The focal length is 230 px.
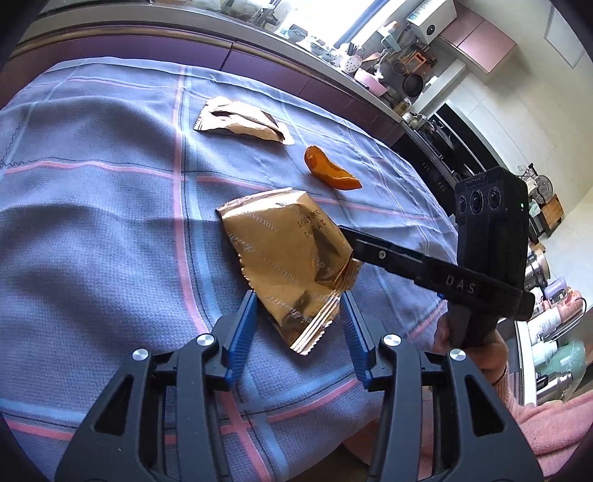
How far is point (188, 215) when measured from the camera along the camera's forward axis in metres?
0.126

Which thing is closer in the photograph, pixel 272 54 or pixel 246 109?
pixel 246 109

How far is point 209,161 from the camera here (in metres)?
0.156

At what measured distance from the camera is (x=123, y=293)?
0.256 ft

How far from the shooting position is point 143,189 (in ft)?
0.375

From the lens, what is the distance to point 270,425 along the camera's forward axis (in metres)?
0.084

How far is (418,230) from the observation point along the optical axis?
323 millimetres

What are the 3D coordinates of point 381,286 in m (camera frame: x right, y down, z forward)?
(0.077, 0.044, 0.201)

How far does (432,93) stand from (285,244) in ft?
7.324

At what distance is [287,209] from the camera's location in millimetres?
139

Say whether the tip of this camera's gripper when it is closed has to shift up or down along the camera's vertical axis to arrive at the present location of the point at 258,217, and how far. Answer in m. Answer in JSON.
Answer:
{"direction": "up", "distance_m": 0.048}

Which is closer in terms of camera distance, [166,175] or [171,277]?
[171,277]

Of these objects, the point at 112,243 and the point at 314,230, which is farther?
the point at 314,230

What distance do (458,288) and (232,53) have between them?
2.174 ft

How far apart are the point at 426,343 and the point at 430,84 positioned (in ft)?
7.677

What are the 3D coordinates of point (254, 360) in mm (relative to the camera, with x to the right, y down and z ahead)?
(-22, 59, 100)

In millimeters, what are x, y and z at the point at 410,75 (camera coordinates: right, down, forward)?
(994, -1470, 1459)

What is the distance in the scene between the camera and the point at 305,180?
0.740ft

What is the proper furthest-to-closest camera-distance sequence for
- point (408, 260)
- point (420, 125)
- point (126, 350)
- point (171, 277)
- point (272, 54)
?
point (420, 125) → point (272, 54) → point (408, 260) → point (171, 277) → point (126, 350)

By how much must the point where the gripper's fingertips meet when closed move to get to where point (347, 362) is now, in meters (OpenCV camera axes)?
(0.031, 0.044, 0.001)

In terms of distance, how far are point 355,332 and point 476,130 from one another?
2130 mm

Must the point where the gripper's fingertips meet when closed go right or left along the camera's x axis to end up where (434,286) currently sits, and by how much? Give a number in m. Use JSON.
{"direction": "right", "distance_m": 0.078}

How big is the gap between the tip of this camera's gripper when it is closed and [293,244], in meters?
0.033

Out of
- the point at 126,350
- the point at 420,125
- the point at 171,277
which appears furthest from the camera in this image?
the point at 420,125

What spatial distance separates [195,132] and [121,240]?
0.127 meters

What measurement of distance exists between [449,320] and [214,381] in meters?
0.173

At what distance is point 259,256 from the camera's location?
12.9 cm
